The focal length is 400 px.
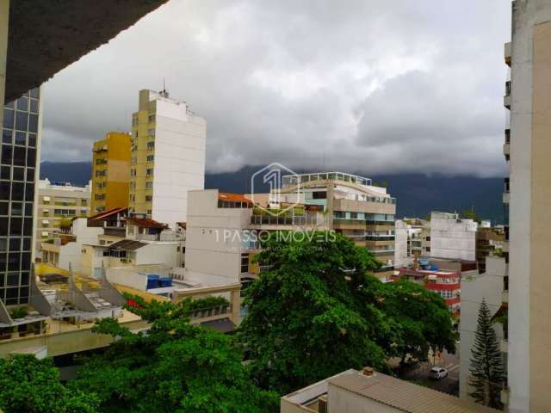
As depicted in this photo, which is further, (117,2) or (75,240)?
(75,240)

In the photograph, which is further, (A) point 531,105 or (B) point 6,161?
(B) point 6,161

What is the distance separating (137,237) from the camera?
35.5 metres

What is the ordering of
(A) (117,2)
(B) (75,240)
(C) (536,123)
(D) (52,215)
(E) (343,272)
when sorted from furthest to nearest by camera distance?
(D) (52,215), (B) (75,240), (E) (343,272), (C) (536,123), (A) (117,2)

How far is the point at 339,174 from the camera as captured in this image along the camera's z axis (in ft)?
155

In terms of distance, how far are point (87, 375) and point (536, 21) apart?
13.8 meters

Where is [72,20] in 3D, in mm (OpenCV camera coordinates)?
(-1355, -1246, 2705)

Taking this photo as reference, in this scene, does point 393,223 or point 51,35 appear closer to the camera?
point 51,35

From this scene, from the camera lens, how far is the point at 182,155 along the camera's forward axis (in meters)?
46.3

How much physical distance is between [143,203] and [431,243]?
135 ft

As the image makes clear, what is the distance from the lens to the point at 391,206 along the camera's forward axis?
4097 cm

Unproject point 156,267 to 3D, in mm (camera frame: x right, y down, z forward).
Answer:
(-9758, 4967, 33125)

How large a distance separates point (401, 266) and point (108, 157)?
43.6m

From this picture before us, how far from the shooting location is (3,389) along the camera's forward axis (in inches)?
278

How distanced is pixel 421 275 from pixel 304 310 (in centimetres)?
3460

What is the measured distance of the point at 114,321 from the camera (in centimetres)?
1283

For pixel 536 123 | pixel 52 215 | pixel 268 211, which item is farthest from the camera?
pixel 52 215

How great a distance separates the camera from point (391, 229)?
40875 mm

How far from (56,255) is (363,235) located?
2972 cm

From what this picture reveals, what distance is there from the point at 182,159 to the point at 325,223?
21484mm

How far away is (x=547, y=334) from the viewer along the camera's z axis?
8.38m

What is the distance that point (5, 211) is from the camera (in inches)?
683

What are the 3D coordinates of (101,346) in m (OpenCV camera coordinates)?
(-7.70, 6.18, 17.88)
